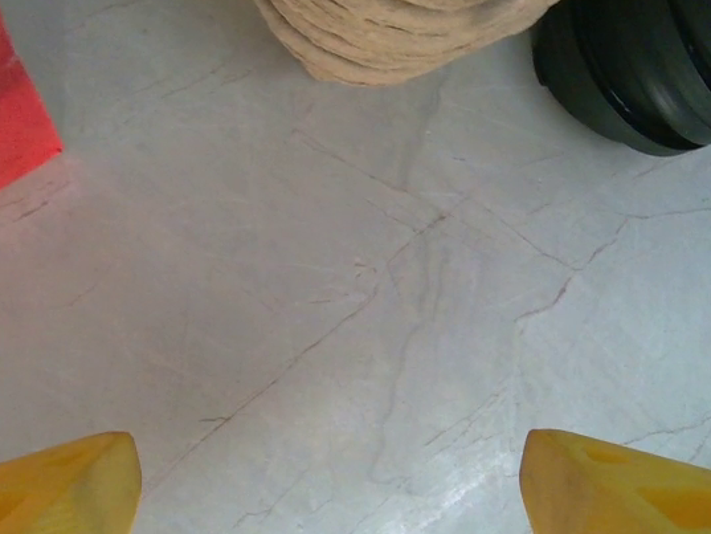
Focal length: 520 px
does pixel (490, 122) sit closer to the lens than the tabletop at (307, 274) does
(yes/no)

no

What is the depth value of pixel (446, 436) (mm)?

172 millimeters

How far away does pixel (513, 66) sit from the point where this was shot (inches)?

7.9 inches

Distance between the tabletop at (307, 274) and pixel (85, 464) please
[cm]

9.6 centimeters

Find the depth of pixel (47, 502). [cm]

6.4 centimeters

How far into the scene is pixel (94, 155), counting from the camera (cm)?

14.7 centimeters

